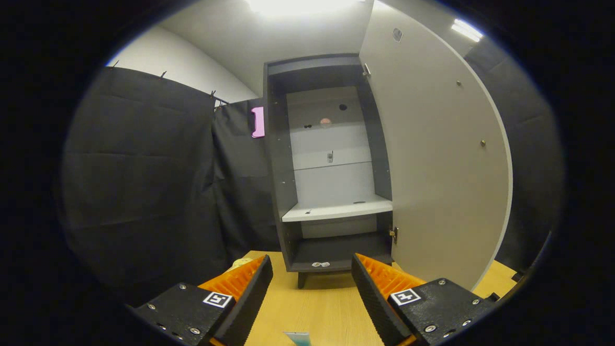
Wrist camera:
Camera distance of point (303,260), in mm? roughly 204 millimetres
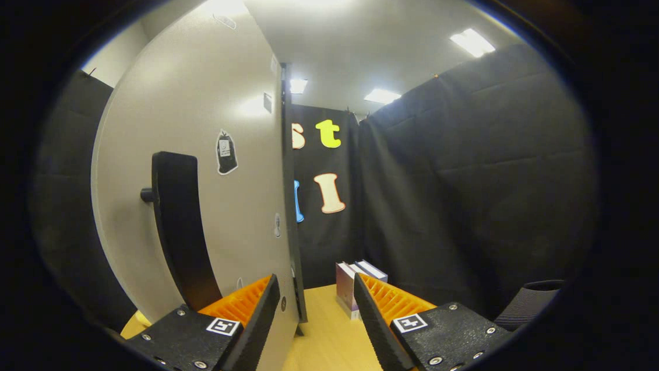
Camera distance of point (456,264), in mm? roughly 749 millimetres
